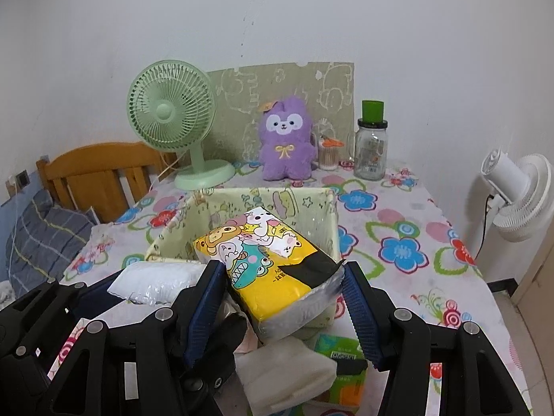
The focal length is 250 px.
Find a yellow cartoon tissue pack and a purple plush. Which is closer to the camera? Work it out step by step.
Yellow cartoon tissue pack: at (284, 280), depth ≈ 9.8 cm
Purple plush: at (286, 154), depth ≈ 56.6 cm
Compare the depths: 9.8 < 56.6
Closer: yellow cartoon tissue pack
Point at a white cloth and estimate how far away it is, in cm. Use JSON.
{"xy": [284, 374], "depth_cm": 16.1}
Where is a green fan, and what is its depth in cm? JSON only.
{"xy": [170, 98], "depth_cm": 43.7}
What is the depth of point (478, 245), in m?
0.613
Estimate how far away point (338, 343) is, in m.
0.202
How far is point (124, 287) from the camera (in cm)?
10.6
